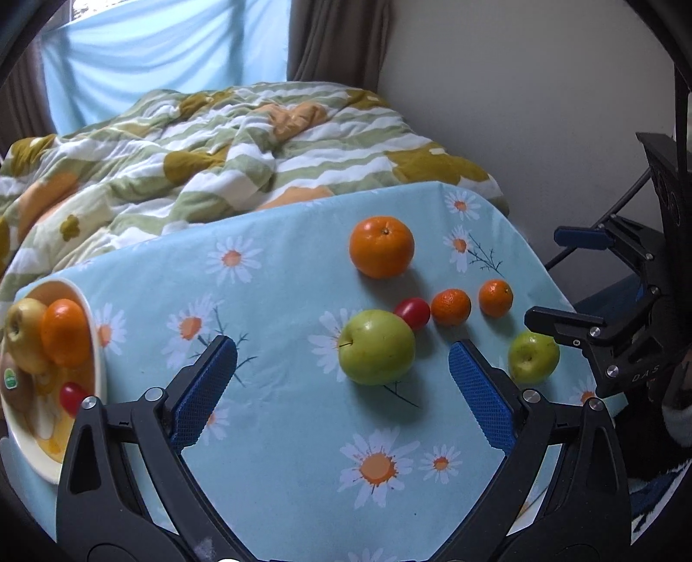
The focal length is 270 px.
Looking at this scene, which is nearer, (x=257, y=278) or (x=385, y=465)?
(x=385, y=465)

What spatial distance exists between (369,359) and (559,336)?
0.118 meters

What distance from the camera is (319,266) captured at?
24.3 cm

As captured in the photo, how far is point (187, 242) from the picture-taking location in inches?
9.21

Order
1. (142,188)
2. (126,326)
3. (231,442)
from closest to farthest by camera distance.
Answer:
1. (231,442)
2. (126,326)
3. (142,188)

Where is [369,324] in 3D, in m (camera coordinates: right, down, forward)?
(0.016, 0.038, 0.168)

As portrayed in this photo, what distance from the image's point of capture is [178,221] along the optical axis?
1.227 feet

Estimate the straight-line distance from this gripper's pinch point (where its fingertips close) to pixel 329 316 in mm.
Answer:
88

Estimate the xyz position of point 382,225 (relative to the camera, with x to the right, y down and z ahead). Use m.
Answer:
(0.033, -0.034, 0.223)

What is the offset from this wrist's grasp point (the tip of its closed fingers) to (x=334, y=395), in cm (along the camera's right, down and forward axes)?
(-0.7, 6.2, 5.0)

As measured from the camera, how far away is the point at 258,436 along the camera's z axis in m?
0.153

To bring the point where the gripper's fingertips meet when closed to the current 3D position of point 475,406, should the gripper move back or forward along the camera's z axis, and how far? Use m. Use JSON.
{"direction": "back", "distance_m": 0.048}

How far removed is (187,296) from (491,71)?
0.934 m

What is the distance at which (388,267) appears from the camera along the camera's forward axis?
8.66 inches

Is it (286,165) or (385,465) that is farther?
(286,165)

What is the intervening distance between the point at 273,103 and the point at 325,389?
871mm

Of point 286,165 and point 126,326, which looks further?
point 286,165

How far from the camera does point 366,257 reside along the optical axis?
21.9 cm

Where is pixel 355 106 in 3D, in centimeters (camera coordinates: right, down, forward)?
(4.1, -57.3, 84.6)

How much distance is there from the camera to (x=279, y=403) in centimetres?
17.0

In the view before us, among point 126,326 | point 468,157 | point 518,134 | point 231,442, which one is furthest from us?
point 468,157

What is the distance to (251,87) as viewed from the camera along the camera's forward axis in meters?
0.863

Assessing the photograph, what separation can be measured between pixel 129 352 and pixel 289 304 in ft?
0.500

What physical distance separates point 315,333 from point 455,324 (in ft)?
0.391

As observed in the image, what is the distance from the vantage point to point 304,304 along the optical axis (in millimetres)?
219

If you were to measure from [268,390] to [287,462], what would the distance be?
0.057 m

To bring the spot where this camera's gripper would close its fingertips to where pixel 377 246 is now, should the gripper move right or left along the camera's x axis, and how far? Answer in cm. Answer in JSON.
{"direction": "right", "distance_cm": 2.7}
